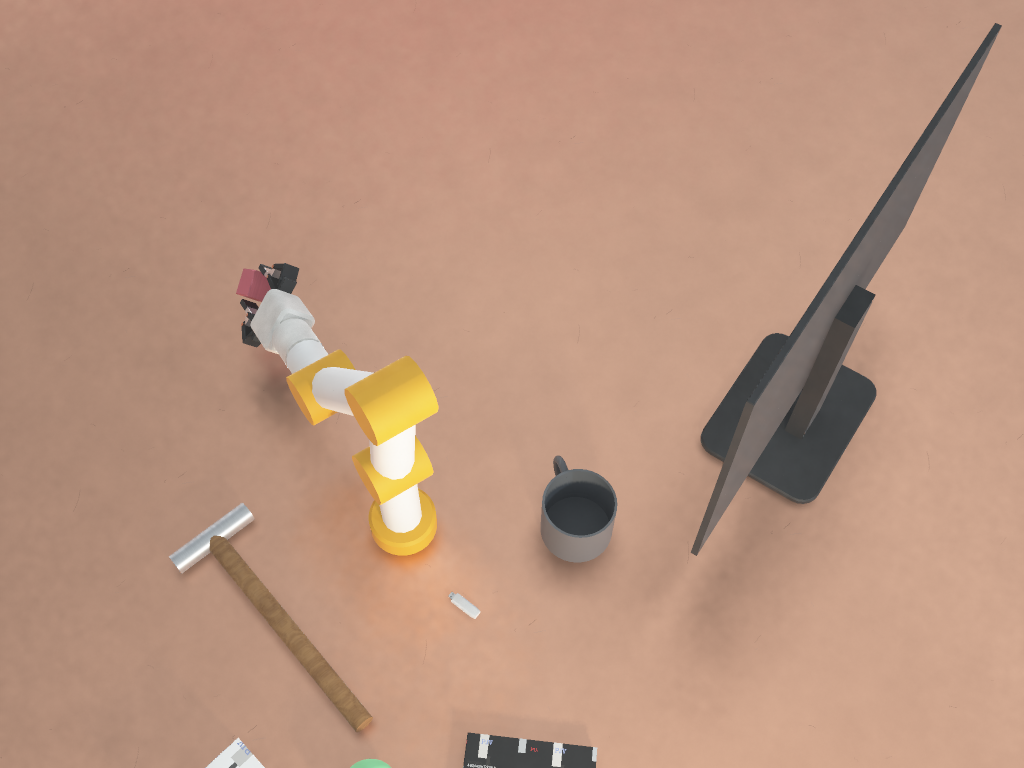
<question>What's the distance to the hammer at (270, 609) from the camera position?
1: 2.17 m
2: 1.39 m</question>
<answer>2</answer>
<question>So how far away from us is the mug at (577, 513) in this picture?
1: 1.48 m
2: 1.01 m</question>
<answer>1</answer>
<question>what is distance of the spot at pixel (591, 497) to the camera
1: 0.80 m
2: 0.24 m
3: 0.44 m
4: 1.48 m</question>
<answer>4</answer>
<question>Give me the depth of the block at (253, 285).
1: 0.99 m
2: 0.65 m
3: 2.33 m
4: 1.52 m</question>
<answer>4</answer>
